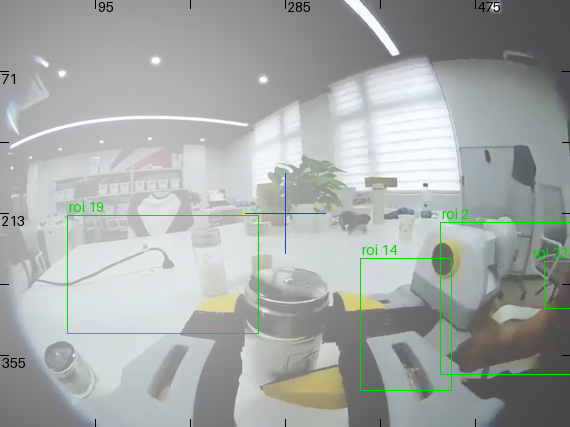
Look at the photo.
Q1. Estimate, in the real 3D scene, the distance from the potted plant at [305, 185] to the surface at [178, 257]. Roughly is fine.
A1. About 615 millimetres apart.

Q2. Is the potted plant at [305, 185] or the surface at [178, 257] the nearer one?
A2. The surface at [178, 257] is nearer.

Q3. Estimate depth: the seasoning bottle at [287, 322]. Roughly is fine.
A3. Somewhere near 80 millimetres.

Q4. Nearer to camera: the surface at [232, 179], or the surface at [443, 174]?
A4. The surface at [443, 174] is the nearer one.

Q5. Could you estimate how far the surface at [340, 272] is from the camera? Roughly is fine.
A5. 393 millimetres.

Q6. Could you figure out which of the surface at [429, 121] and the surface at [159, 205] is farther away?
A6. The farther one is the surface at [429, 121].

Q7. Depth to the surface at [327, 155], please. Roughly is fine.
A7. It's about 2684 millimetres away.

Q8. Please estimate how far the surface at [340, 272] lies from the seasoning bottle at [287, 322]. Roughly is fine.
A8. It comes to 343 millimetres.

